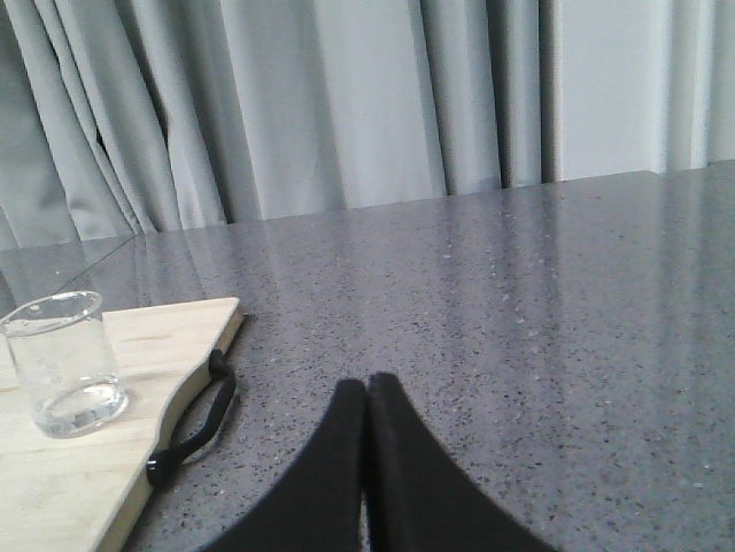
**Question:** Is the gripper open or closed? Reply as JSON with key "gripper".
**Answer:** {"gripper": "closed"}

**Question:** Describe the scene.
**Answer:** A dark speckled surface stretches back to pale grey curtains. On the left, a clear cup-like container stands on a light wooden board with a black handle-like piece at its side. A dark, blurry pointed shape is at the bottom of the view.

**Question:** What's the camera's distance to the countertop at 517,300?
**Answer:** About 0.405 m.

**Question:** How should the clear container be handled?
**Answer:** Gently, keeping it upright

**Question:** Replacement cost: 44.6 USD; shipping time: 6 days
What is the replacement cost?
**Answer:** 44.6 USD

